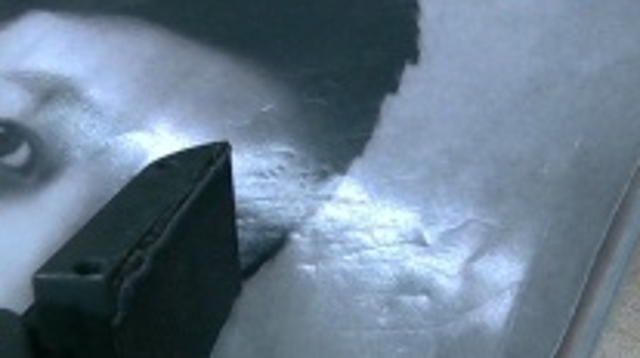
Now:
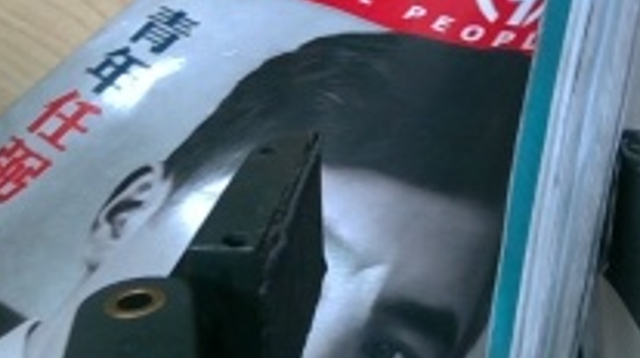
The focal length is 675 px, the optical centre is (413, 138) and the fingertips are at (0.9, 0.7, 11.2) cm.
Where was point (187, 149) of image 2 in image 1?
out of view
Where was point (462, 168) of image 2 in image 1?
[250, 19]
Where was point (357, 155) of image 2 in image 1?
[118, 1]
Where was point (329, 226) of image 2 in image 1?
[79, 90]
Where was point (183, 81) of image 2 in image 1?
out of view
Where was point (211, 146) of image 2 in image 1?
out of view
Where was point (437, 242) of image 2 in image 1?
[215, 109]
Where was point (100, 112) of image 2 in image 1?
out of view
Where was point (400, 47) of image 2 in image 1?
out of view
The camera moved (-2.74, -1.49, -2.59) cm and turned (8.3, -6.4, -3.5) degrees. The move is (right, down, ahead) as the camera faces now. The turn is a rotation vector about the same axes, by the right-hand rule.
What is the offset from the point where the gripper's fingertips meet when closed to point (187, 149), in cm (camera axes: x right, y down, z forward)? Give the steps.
Match in image 1: out of view, so can't triangulate
Depth by eye ≈ 17.6 cm
Right of the camera = (x − centre x) × depth ÷ focal length = (187 − 413) × 17.6 ÷ 675 = -5.9 cm
Down from the camera = (y − centre y) × depth ÷ focal length = (149 − 138) × 17.6 ÷ 675 = 0.3 cm
Offset = (right, down, depth) − fingertips = (-5.9, 0.3, 17.6) − (0.9, 0.7, 11.2) = (-6.8, -0.4, 6.4) cm
If I closed now, would that point be between the fingertips? no
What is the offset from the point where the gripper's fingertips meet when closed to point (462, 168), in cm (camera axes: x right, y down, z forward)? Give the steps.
Match in image 1: (250, 19)
Lens distortion: small
With the camera's turn undone = (250, 19) rotated by (-8.3, 6.4, 3.5) degrees = (334, 112)
Parallax in x = 334 − 462 = -128 px
Pixels from centre = 334 − 413 = -79 px
Depth = (focal length × move right − pixels from centre × move ahead) ÷ parallax = (675 × (-2.74) − (-79) × (-2.59)) ÷ (-128) = (-1849.5 − 204.61) ÷ (-128) = -2054.11 ÷ (-128) = 16.0 cm
Right of the camera = (x − centre x) × depth ÷ focal length = (462 − 413) × 16.0 ÷ 675 = 1.2 cm
Down from the camera = (y − centre y) × depth ÷ focal length = (168 − 138) × 16.0 ÷ 675 = 0.7 cm
Offset = (right, down, depth) − fingertips = (1.2, 0.7, 16.0) − (0.9, 0.7, 11.2) = (0.3, 0.0, 4.8) cm
If I closed now, would that point be between the fingertips? no
